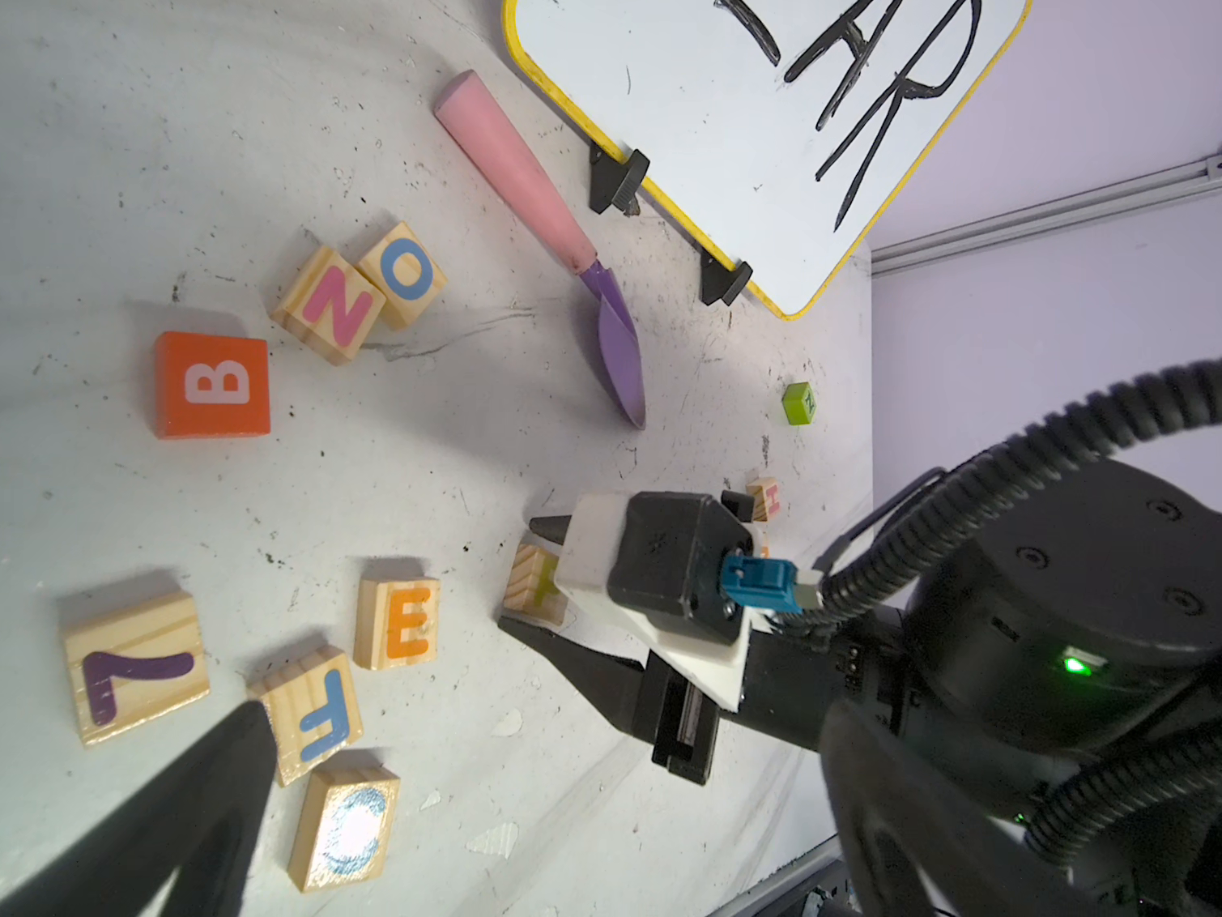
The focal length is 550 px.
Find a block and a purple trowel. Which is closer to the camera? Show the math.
Block: at (133, 655), depth ≈ 15.2 cm
Purple trowel: at (467, 112), depth ≈ 24.8 cm
Comparison: 15.2 < 24.8
Answer: block
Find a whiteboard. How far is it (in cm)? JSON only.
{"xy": [694, 51], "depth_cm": 31.4}
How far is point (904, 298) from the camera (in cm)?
83.2
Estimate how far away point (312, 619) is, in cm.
20.2
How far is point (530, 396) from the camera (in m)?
0.291
